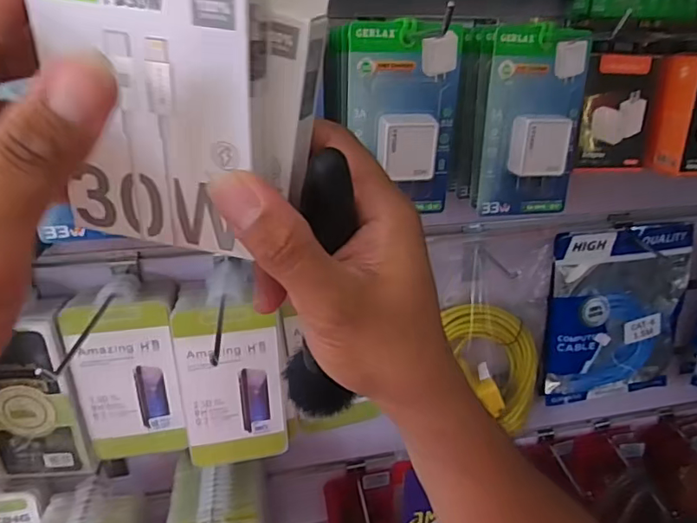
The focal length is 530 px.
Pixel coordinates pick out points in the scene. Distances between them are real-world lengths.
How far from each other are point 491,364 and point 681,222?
27.5 centimetres

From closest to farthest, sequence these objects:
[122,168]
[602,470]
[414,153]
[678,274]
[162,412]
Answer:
[122,168]
[414,153]
[162,412]
[678,274]
[602,470]

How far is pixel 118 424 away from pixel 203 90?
1.421 ft

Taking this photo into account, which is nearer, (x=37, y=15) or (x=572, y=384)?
(x=37, y=15)

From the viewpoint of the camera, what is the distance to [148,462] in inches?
25.30

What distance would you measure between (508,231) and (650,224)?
180mm

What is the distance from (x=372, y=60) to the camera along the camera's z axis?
37.5 centimetres

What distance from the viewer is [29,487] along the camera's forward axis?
57.9 centimetres

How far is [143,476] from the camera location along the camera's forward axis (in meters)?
0.64

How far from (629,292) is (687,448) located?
0.930 ft

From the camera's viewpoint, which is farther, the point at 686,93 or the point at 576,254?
the point at 576,254

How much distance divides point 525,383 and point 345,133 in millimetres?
502

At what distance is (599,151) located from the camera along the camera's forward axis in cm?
46.1

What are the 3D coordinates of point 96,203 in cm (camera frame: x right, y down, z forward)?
(-10.3, -2.4, 22.9)

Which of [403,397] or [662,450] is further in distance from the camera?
[662,450]

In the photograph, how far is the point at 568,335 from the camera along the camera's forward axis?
2.012 ft

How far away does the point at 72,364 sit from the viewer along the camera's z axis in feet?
1.64

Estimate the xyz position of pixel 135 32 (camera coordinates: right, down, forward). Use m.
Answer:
(-0.072, -0.078, 0.189)

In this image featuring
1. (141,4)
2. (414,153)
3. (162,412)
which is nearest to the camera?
(141,4)

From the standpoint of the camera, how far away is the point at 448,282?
0.59 meters

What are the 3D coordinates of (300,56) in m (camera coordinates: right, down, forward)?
(-0.017, -0.075, 0.196)

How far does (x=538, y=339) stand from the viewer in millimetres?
624

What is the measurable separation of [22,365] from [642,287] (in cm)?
65.1
